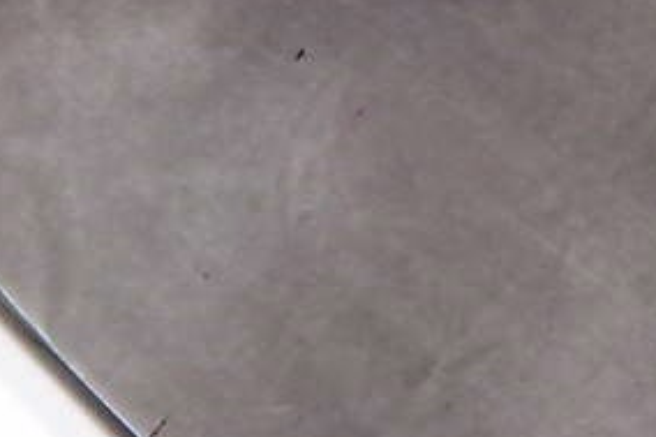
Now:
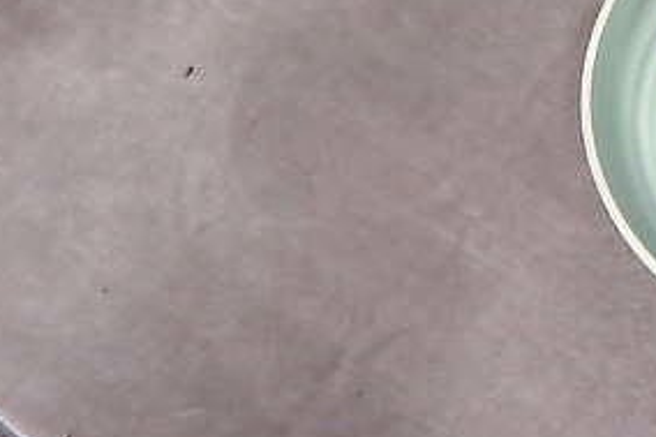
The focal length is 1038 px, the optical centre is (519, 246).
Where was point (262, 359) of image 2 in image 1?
[354, 360]
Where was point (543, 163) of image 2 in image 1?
[655, 175]
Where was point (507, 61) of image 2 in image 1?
[623, 61]
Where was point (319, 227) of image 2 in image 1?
[419, 227]
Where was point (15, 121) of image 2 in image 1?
[129, 95]
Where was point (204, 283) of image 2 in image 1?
[302, 276]
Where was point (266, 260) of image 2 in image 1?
[364, 257]
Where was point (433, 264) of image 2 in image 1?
[532, 276]
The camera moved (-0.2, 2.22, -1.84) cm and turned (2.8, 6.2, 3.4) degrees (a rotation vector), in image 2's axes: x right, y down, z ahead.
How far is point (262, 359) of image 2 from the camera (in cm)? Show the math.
Same point in image 1: (354, 360)
Lens distortion: small
With the camera's turn undone = (354, 360) rotated by (-2.8, -6.2, -3.4) degrees = (244, 428)
Disparity in y = 428 - 359 = 69 px
Pixels from centre = 428 - 246 = 182 px
Depth = (focal length * move down - pixels from centre * move ahead) / disparity = (1038 * 2.22 - 182 * (-1.84)) / 69 = (2304.36 - (-334.88)) / 69 = 2639.24 / 69 = 38.2 cm
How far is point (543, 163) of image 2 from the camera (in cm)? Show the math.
Same point in image 1: (655, 175)
Lens distortion: small
With the camera's turn undone = (655, 175) rotated by (-2.8, -6.2, -3.4) degrees = (539, 222)
Disparity in y = 222 - 163 = 59 px
Pixels from centre = 222 - 246 = -24 px
Depth = (focal length * move down - pixels from centre * move ahead) / disparity = (1038 * 2.22 - (-24) * (-1.84)) / 59 = (2304.36 - 44.16) / 59 = 2260.2 / 59 = 38.3 cm
